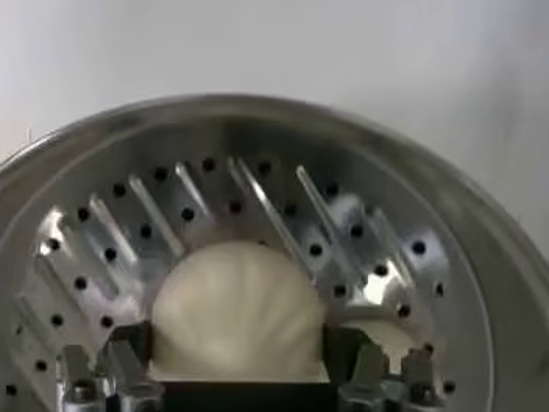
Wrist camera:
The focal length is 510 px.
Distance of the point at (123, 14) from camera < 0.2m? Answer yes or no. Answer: no
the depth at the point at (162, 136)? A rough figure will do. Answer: 0.24m
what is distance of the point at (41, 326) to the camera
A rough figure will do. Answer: 0.26m
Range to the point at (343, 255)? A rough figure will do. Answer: 0.26m
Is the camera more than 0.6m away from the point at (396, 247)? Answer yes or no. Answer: no
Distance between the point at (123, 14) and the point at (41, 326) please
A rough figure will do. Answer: 0.24m
